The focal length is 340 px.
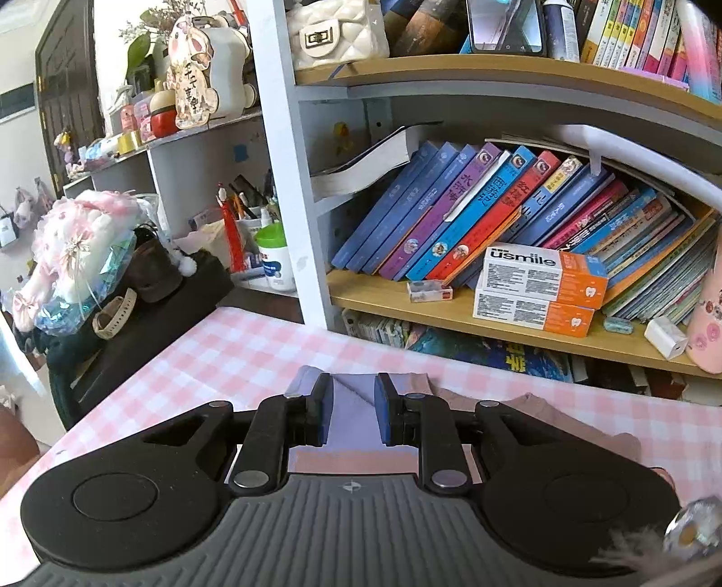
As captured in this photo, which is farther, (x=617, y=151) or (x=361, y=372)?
(x=361, y=372)

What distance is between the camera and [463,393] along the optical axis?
33.9 centimetres

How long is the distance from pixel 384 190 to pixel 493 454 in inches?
16.76

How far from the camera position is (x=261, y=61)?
0.298 meters

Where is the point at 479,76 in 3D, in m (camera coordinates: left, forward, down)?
(-0.139, 0.284, -0.240)

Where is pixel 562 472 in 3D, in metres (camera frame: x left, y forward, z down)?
(-0.043, 0.052, 0.035)

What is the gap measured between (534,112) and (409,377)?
0.393 meters

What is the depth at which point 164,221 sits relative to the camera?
2.096 feet

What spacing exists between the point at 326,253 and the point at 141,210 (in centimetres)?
32.8

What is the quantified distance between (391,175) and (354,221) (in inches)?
3.83

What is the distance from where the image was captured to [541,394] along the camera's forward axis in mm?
316

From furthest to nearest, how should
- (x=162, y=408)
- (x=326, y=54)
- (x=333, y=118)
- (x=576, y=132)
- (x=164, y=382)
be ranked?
(x=333, y=118) > (x=164, y=382) > (x=162, y=408) > (x=326, y=54) > (x=576, y=132)

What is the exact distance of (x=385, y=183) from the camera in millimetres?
438

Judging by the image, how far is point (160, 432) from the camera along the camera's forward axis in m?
0.065

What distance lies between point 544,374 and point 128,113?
3.104 ft

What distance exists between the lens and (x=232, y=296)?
60.5 cm

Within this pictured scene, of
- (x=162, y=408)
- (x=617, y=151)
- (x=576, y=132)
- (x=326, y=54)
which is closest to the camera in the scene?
(x=617, y=151)

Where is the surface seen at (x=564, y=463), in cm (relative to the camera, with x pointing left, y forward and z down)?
(-4.5, 5.4, 3.4)

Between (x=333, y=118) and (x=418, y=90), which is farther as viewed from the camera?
(x=333, y=118)

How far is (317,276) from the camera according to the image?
1.400ft

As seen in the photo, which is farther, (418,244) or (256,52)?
(418,244)

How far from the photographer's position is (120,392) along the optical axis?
38.4 centimetres

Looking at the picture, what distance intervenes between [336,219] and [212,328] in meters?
0.257
